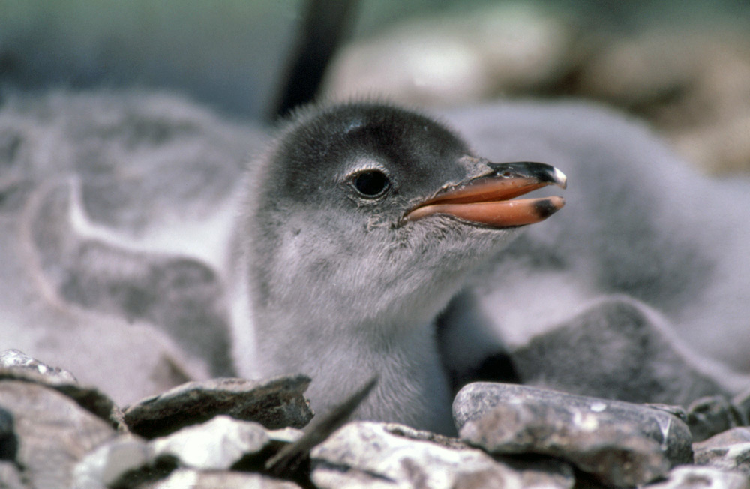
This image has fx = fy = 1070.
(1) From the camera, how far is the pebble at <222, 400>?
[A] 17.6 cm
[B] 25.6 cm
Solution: B
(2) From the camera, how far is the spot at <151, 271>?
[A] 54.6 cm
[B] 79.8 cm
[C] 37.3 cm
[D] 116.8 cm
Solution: C
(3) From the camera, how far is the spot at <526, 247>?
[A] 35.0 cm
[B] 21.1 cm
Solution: A
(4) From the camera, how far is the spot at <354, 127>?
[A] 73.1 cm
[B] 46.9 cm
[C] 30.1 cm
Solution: C
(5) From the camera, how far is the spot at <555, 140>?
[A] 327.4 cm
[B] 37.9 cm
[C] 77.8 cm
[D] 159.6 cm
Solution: B
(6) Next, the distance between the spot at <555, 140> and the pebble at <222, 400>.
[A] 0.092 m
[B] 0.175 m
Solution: B
